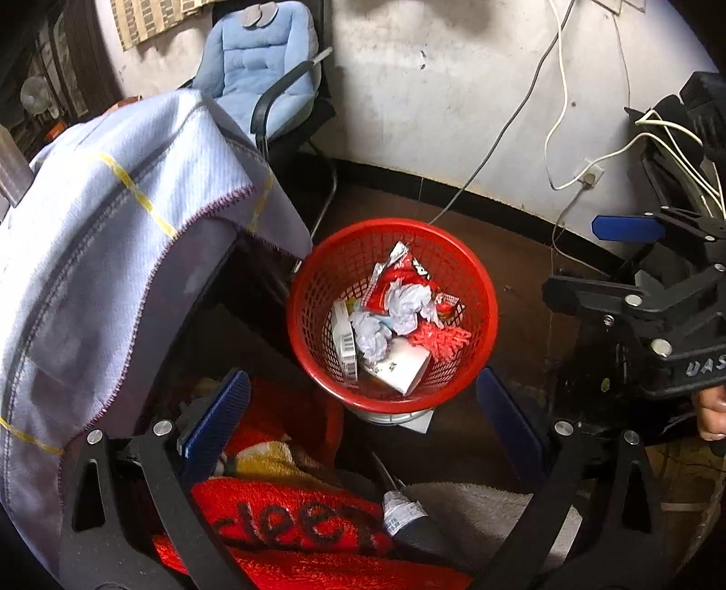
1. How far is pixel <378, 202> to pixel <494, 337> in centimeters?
around 94 centimetres
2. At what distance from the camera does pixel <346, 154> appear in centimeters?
around 102 centimetres
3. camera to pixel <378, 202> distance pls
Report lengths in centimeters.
around 109 centimetres
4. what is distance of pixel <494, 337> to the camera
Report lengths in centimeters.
around 24 centimetres
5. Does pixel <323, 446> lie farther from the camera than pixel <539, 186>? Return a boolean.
false
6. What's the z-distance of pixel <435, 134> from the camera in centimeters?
around 80 centimetres
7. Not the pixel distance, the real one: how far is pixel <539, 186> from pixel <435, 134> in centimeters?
around 41 centimetres
